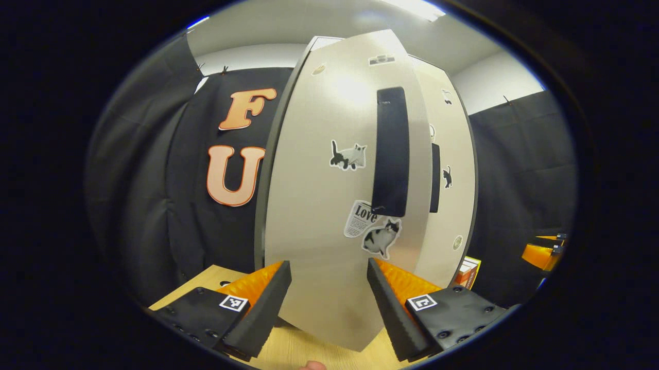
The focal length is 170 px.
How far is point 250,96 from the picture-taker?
0.710 meters

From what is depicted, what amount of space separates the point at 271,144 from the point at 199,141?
726mm

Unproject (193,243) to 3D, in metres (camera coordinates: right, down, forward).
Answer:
(-0.764, 0.365, 0.649)

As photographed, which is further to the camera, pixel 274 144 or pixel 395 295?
pixel 274 144

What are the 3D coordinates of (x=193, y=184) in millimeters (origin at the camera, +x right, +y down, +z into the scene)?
(-713, -19, 660)

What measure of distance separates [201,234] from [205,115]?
76.5 centimetres

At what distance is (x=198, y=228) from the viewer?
68.0cm

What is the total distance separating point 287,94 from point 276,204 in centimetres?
25.4

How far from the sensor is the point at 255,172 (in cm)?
71.5

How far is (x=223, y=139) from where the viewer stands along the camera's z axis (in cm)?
68.1

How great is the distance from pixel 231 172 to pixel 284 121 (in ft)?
1.852

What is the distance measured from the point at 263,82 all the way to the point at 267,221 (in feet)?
3.091

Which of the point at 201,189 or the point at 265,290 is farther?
the point at 201,189

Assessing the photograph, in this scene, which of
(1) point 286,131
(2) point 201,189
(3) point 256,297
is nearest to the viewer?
(3) point 256,297

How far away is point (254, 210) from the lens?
0.719 meters

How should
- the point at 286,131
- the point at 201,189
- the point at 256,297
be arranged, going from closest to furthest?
the point at 256,297 < the point at 286,131 < the point at 201,189

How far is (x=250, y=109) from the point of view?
713 mm

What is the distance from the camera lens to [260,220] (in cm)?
26.5

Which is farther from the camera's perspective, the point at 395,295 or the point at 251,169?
the point at 251,169

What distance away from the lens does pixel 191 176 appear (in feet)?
2.123

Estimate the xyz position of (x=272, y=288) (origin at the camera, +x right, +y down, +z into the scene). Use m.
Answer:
(-0.038, 0.080, 0.090)

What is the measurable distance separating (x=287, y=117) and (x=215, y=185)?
2.076 feet

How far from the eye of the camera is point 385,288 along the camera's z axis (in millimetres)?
88
